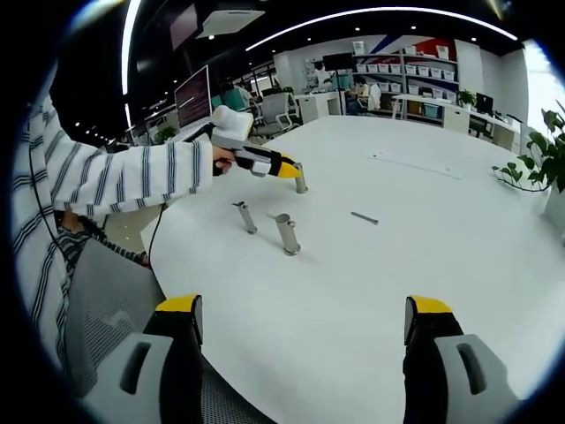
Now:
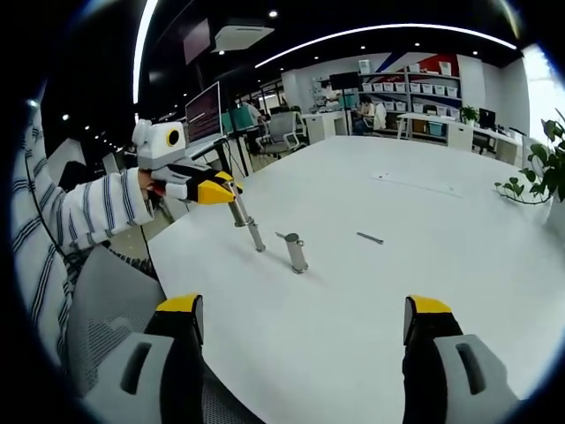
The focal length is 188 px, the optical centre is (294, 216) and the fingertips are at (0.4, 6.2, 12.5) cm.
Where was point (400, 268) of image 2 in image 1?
[395, 251]
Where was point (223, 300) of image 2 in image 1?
[217, 286]
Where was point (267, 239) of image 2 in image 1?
[257, 221]
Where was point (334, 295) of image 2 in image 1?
[327, 278]
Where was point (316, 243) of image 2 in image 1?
[309, 223]
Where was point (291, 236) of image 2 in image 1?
[282, 216]
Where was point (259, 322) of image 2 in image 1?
[252, 308]
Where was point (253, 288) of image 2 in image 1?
[246, 272]
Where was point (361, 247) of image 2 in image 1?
[355, 227]
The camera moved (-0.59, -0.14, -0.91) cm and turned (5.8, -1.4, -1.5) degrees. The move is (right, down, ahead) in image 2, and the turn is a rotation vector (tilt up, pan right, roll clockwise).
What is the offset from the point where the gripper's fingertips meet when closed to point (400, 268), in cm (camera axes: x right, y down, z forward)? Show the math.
In image 1: (395, 251)
Lens distortion: too large to triangulate
Depth: about 24.0 cm
Right of the camera: about 15.7 cm
Down from the camera: about 7.8 cm
Offset = (right, down, depth) - fingertips = (15.7, 7.8, 24.0) - (0.4, 6.2, 12.5) = (15.3, 1.6, 11.5) cm
Between the fingers? no
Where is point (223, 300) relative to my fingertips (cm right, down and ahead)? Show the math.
In image 1: (217, 286)
Lens distortion: too large to triangulate
Depth: about 25.4 cm
Right of the camera: about -10.9 cm
Down from the camera: about 13.1 cm
Offset = (right, down, depth) - fingertips = (-10.9, 13.1, 25.4) - (0.4, 6.2, 12.5) = (-11.3, 6.9, 12.9) cm
Between the fingers? no
